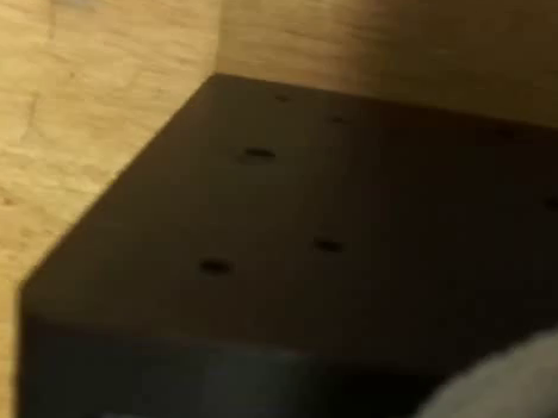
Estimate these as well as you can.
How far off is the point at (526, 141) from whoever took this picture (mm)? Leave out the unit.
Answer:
193
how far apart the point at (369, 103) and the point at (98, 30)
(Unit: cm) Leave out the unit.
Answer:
6.5
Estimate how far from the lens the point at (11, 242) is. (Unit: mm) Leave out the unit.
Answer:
228
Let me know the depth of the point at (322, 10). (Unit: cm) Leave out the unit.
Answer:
20.4
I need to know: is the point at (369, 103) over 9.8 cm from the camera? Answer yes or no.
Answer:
Yes.
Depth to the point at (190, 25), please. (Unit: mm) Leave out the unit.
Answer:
208
